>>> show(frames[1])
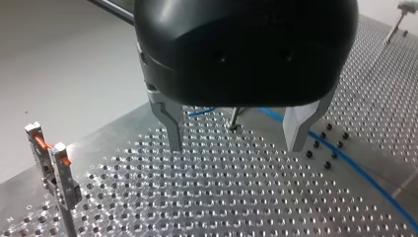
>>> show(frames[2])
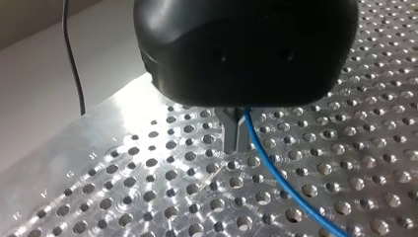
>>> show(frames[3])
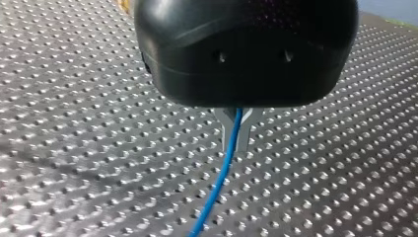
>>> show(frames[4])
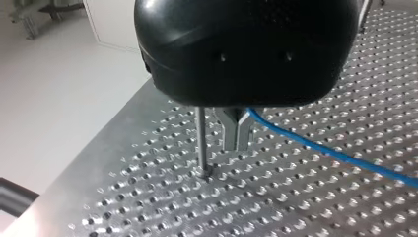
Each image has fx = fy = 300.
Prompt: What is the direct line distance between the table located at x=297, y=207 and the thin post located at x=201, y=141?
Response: Approximately 0.107 metres.

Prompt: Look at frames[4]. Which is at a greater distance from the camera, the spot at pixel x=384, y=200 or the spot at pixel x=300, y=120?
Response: The spot at pixel x=300, y=120, I'd say.

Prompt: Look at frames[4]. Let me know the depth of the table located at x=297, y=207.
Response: I'd say 0.277 metres.

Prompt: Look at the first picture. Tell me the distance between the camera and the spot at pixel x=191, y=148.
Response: I'd estimate 0.429 metres.

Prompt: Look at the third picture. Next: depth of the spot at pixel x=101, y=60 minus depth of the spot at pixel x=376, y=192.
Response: The spot at pixel x=101, y=60 is farther by 0.064 metres.

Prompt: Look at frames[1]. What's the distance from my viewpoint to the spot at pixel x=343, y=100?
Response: Looks like 0.597 metres.

